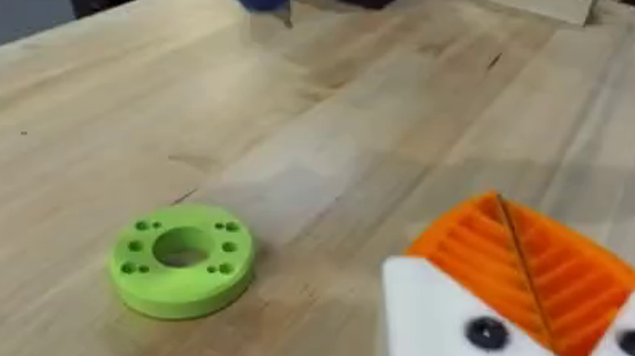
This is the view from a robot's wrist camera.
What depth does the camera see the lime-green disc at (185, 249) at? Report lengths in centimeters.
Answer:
39.3
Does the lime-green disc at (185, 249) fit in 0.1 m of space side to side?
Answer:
Yes.
